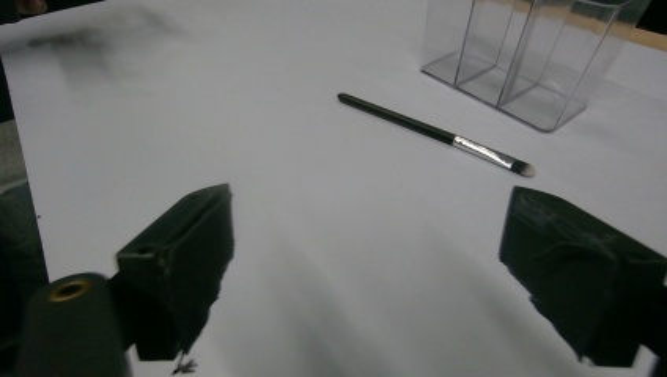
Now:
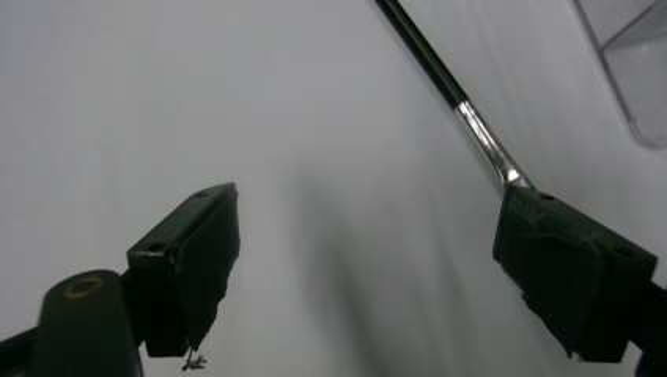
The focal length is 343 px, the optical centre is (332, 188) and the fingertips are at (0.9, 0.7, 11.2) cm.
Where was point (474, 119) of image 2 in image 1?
[469, 143]
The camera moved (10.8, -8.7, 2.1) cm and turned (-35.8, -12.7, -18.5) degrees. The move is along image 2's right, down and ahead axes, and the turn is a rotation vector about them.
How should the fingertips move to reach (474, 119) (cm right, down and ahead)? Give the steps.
Match in image 1: (469, 143)
Lens distortion: small
With the camera's turn undone = (469, 143) rotated by (35.8, 12.7, 18.5) degrees = (690, -64)
Parallax in x = 690 − 474 = 216 px
Pixels from centre = 690 − 332 = 358 px
Depth = (focal length × move right − pixels from centre × move ahead) / parallax = (343 × 10.8 − 358 × 2.1) / 216 = (3704.4 − 751.8) / 216 = 2952.6 / 216 = 13.7 cm
Right of the camera = (x − centre x) × depth / focal length = (474 − 332) × 13.7 / 343 = 5.7 cm
Down from the camera = (y − centre y) × depth / focal length = (119 − 188) × 13.7 / 343 = -2.8 cm
From the fingertips = (right, down, depth) − fingertips = (5.7, -2.8, 13.7) − (0.9, 0.7, 11.2) = (4.8, -3.5, 2.5) cm
Between the fingers? no
